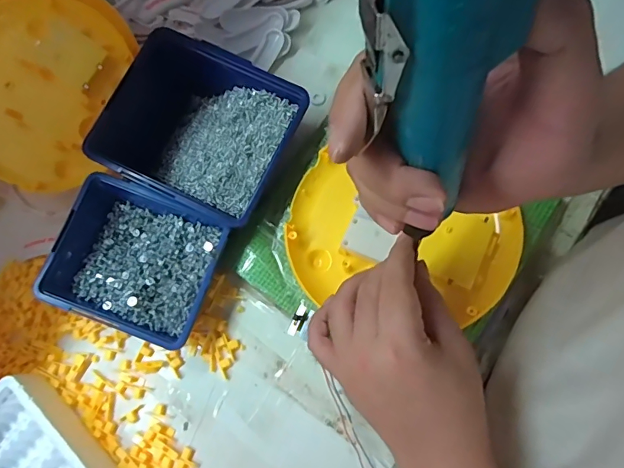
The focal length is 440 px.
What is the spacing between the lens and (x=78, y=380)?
39.9cm

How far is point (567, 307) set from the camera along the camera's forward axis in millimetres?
323

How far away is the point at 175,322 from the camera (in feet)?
1.217

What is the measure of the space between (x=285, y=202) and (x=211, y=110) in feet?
0.400

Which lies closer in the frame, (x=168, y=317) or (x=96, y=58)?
(x=168, y=317)

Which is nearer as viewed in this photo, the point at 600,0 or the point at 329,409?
the point at 329,409

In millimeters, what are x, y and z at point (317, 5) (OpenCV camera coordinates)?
(5, -253, 487)

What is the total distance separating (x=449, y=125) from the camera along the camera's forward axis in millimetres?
179

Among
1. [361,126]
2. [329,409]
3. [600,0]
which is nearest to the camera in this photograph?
[361,126]

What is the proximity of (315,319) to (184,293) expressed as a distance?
12.9 cm

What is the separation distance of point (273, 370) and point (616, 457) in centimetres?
24.2

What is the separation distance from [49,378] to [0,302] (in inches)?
3.92

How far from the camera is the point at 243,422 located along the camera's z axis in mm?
375

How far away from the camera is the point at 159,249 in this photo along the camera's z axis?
0.390 meters

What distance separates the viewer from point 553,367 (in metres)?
0.311

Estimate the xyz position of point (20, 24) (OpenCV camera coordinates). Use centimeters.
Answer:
(-28.4, -20.4, 41.0)

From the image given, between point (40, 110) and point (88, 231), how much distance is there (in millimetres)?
132

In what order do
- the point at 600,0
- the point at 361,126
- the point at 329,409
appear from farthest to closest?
1. the point at 600,0
2. the point at 329,409
3. the point at 361,126

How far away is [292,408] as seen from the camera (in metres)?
0.373

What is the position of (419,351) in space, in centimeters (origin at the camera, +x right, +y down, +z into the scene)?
(6.2, 6.8, 25.6)

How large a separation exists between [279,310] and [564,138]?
0.904 ft

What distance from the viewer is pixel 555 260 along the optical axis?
15.25 inches

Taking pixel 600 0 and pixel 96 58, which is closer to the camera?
pixel 96 58
